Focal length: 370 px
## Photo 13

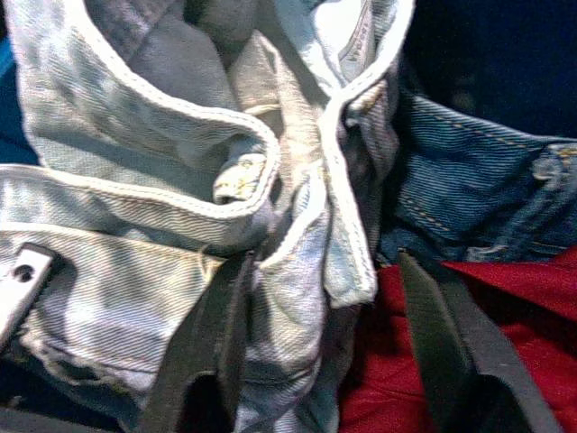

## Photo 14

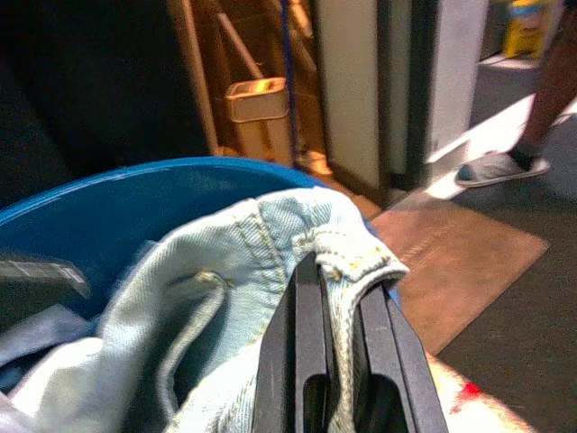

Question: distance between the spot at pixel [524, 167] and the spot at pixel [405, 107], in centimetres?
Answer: 43.1

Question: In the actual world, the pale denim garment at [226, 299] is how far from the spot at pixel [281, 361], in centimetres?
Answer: 6.5

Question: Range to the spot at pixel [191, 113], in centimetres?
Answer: 37.8

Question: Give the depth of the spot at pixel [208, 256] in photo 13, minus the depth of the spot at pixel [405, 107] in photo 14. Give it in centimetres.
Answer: -88.6

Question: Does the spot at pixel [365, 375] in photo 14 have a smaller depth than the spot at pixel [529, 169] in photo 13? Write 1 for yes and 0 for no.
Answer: 1

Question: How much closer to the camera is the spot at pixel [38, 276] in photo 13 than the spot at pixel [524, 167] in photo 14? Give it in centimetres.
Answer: 99.4

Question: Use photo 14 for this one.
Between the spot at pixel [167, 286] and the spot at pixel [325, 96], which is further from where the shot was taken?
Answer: spot at pixel [325, 96]

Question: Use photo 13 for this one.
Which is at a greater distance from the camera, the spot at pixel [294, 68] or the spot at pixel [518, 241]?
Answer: spot at pixel [518, 241]

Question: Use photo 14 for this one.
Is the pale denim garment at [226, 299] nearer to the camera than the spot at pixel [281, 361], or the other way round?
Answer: spot at pixel [281, 361]

